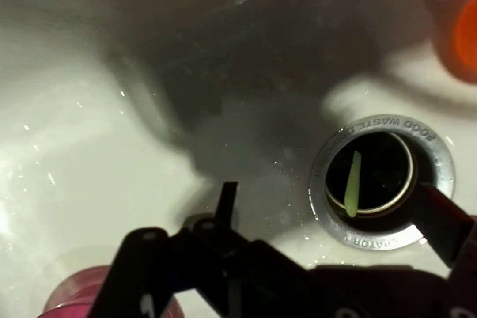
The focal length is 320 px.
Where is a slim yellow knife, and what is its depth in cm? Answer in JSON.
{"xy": [352, 190], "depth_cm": 26.4}
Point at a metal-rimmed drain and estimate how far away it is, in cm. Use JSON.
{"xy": [384, 123], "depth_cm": 24.4}
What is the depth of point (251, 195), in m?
0.258
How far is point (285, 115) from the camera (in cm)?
24.2
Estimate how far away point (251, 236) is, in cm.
26.7
